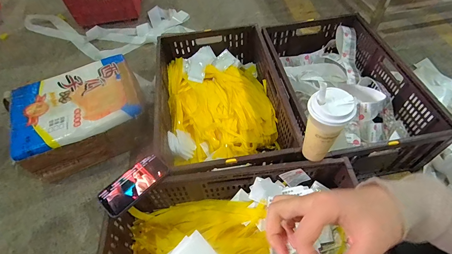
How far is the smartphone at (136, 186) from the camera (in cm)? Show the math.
Edge pixels: (104, 207), (162, 162)
Real size parallel to the image plane ≈ 17.8 cm
Apparent size = √((162 - 104)² + (207 - 162)²) = 73 px
Focal length ≈ 250 px
Depth = focal length × real size / apparent size = 250 × 17.8 / 73 = 61.0 cm
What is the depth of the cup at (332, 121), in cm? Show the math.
Edge pixels: (346, 91), (303, 156)
Real size parallel to the image plane ≈ 17.0 cm
Apparent size = √((346 - 303)² + (156 - 91)²) = 78 px
Depth = focal length × real size / apparent size = 250 × 17.0 / 78 = 54.5 cm
